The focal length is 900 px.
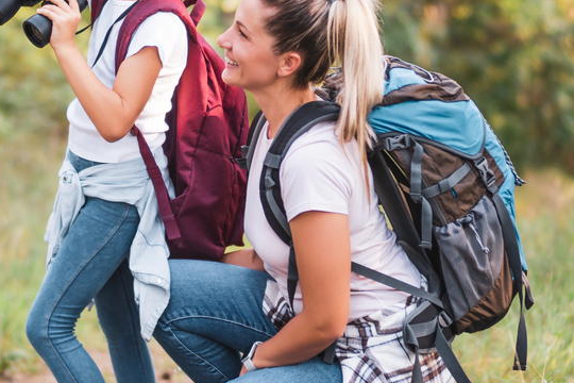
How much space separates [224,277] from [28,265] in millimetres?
2996

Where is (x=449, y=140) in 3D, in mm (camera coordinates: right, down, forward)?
(444, -140, 2518)

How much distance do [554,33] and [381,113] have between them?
16.0 meters

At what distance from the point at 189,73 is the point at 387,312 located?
929 mm

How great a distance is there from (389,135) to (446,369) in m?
0.71

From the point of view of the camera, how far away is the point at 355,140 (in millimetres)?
2506

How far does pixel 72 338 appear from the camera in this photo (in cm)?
289

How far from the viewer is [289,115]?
2.60m

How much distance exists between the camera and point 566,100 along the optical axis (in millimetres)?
17839

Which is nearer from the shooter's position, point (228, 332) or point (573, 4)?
point (228, 332)

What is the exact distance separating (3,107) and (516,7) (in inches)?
412

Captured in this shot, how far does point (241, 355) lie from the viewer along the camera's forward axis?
2.99 meters

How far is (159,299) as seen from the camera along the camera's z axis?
2.78m

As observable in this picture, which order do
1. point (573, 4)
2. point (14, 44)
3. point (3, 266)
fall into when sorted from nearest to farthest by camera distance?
point (3, 266) < point (14, 44) < point (573, 4)

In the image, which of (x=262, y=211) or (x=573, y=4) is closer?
(x=262, y=211)

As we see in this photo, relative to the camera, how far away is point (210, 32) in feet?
38.2

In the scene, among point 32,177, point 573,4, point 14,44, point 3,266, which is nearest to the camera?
point 3,266

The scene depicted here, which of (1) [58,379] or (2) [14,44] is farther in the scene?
(2) [14,44]

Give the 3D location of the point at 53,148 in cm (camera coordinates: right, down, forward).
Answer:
(-263, -49, 1002)

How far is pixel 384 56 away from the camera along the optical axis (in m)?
2.60

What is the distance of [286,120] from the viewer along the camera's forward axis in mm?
2572

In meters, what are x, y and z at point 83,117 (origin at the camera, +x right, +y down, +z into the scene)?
(-0.63, -0.23, 2.77)

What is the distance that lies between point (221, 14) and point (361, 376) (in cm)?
1032
